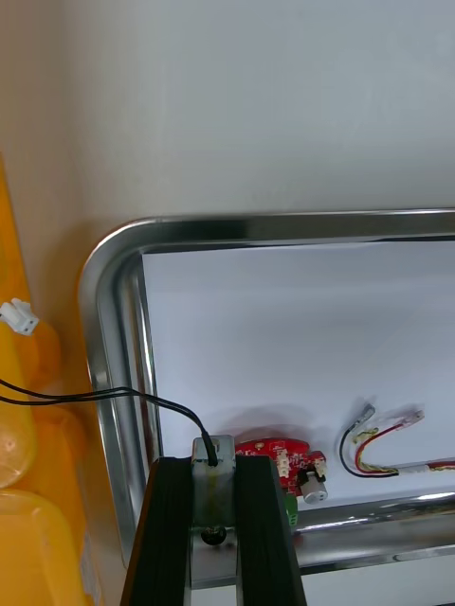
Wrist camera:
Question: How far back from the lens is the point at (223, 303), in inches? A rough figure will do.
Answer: Estimated at 8 inches.

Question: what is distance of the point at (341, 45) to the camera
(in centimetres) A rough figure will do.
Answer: It's about 17 centimetres away.

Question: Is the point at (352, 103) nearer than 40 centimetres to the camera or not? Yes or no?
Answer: Yes.

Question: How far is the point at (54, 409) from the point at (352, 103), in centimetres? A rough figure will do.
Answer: Around 23 centimetres, point to point.

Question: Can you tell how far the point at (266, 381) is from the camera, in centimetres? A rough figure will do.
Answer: I'd say 23 centimetres.

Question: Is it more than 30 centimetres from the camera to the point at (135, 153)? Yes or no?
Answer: No.

